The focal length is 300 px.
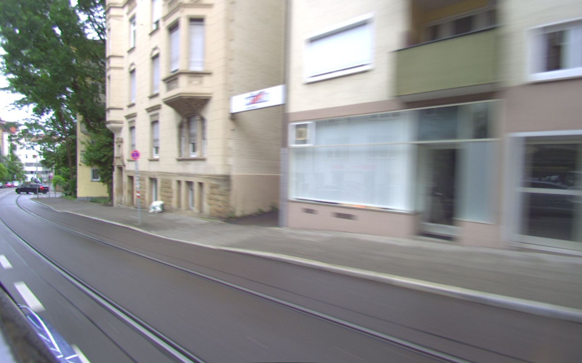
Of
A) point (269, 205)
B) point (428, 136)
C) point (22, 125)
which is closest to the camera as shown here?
point (428, 136)

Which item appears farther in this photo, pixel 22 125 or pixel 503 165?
pixel 22 125

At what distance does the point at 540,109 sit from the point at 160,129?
53.0ft

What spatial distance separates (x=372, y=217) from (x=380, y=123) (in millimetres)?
2428

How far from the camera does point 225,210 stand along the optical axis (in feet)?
40.6

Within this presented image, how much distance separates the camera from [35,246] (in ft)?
25.5

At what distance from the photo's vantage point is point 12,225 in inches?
494

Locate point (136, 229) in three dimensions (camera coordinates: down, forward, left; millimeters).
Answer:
(1772, 11140, 5530)

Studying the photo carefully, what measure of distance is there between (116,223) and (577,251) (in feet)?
47.2

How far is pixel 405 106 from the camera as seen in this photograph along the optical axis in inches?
289

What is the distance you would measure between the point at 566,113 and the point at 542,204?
5.59 feet

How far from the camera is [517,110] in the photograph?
5.93m

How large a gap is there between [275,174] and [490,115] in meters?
8.93

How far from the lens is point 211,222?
40.1 feet

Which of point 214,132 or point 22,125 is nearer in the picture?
point 214,132

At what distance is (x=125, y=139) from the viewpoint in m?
21.0

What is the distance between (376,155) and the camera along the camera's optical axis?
808cm

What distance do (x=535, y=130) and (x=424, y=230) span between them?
130 inches

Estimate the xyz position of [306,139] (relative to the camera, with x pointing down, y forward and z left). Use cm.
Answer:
(-128, 967, -66)

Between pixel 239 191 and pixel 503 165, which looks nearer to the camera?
pixel 503 165

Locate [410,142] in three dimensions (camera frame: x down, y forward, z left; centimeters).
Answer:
(-91, 756, -310)

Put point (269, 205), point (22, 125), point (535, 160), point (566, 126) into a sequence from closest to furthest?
point (566, 126) → point (535, 160) → point (269, 205) → point (22, 125)

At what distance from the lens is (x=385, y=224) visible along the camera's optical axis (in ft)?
25.5
